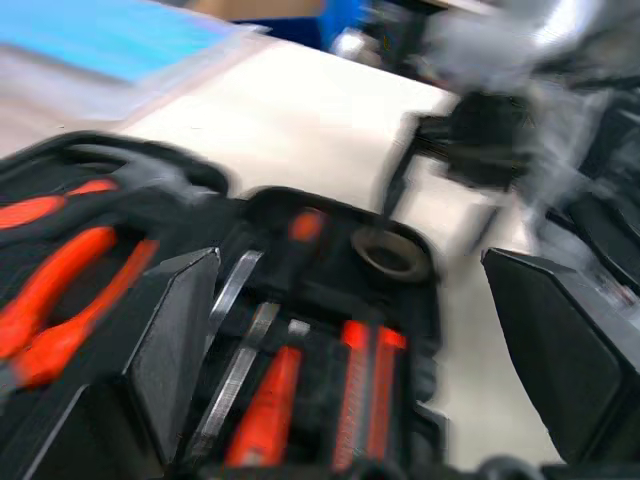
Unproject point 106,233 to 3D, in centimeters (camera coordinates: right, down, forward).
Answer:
(-11.9, -0.5, 21.8)

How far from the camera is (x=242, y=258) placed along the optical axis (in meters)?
0.226

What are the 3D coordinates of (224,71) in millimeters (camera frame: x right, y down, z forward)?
(-122, -219, 501)

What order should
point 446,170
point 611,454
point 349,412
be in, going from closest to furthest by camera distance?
point 611,454
point 349,412
point 446,170

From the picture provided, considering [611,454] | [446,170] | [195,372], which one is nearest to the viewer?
[611,454]

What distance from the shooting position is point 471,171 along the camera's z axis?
9.49 inches

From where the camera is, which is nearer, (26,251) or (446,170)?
(26,251)

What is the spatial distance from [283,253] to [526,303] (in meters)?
0.168

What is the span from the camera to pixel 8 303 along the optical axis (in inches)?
6.69

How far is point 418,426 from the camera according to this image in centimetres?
17.7

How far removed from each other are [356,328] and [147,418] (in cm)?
15.7

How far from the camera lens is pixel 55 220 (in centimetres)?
21.7

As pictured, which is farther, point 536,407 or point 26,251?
point 26,251

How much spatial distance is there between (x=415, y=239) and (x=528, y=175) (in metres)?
0.082

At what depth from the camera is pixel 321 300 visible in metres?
0.219

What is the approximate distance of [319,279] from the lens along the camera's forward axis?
23.0 centimetres

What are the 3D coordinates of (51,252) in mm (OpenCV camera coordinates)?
(-137, 5, 198)

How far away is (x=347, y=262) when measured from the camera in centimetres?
25.3

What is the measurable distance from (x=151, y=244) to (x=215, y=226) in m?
0.039

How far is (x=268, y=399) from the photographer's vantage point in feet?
0.542

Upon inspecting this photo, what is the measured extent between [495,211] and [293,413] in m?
0.199

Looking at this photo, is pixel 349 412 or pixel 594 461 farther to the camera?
pixel 349 412

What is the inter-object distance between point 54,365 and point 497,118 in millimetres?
248
